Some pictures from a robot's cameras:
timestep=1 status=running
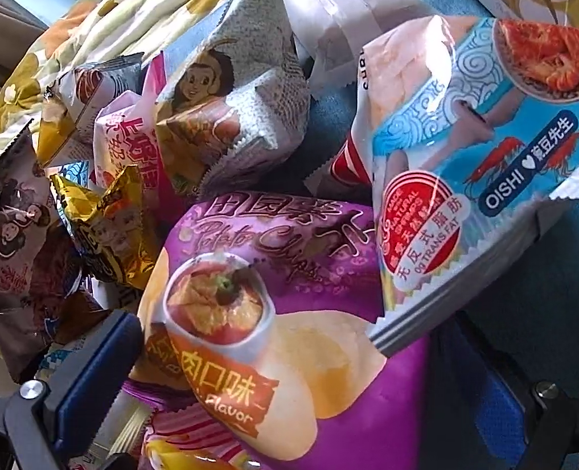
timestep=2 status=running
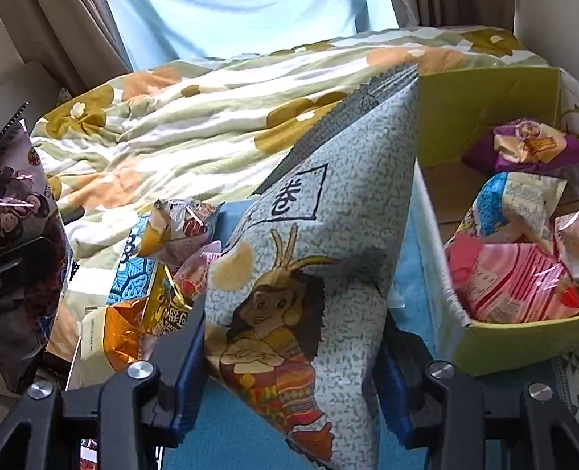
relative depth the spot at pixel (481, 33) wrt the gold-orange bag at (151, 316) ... 59.7 centimeters
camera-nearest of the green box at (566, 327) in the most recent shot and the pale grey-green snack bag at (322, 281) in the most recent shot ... the pale grey-green snack bag
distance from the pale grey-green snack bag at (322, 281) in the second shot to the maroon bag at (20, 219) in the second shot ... 13.5 centimeters
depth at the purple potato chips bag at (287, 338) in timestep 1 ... 8.4 centimeters
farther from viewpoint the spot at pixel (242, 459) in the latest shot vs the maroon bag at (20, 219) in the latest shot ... the spot at pixel (242, 459) in the latest shot
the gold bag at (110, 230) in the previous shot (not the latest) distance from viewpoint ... 16.6 centimeters
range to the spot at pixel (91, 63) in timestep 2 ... 122.7 centimeters
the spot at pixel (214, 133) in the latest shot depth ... 93.4 centimeters
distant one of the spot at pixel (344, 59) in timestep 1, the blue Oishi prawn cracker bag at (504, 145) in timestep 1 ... the spot at pixel (344, 59) in timestep 1
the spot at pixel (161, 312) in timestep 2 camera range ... 36.0 centimeters
